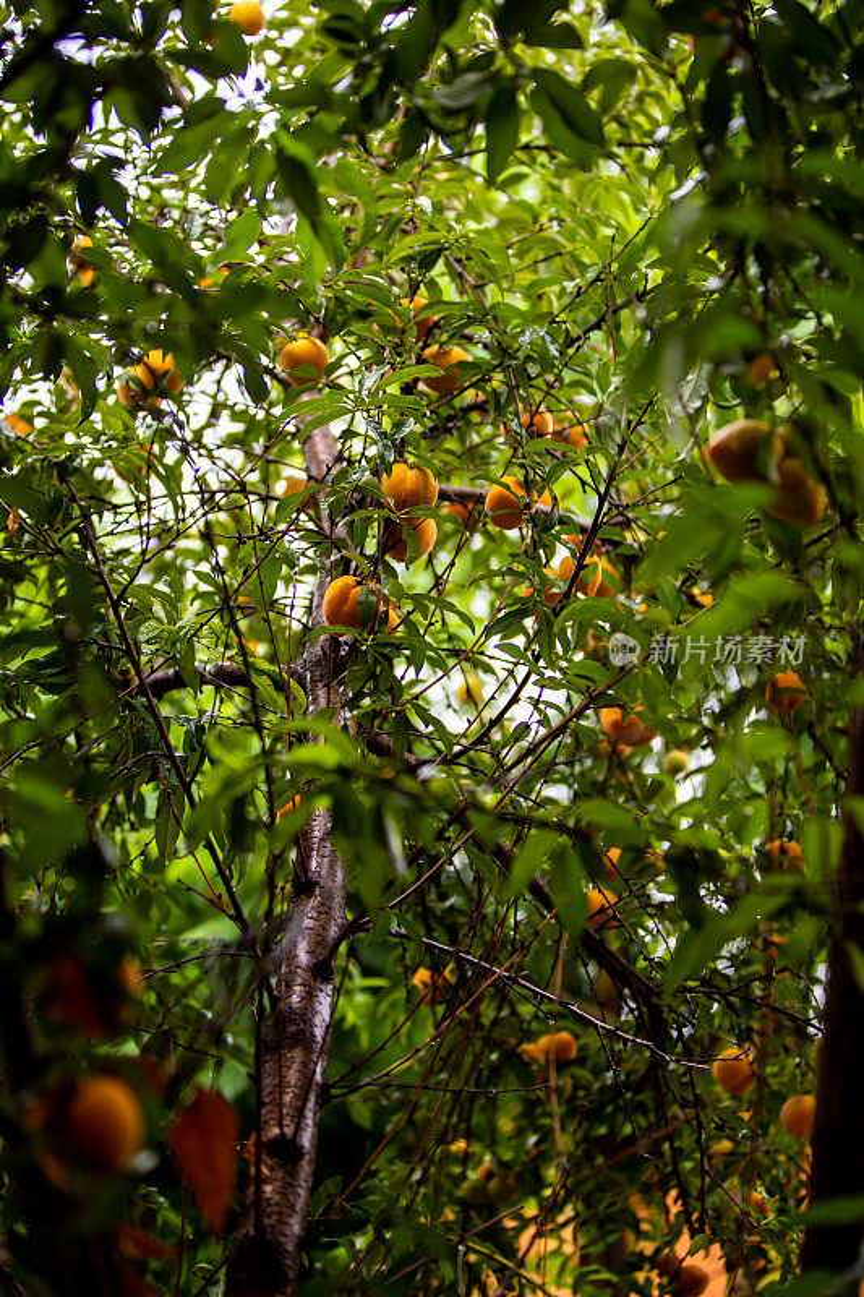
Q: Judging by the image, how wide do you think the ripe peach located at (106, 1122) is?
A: about 5.6 centimeters
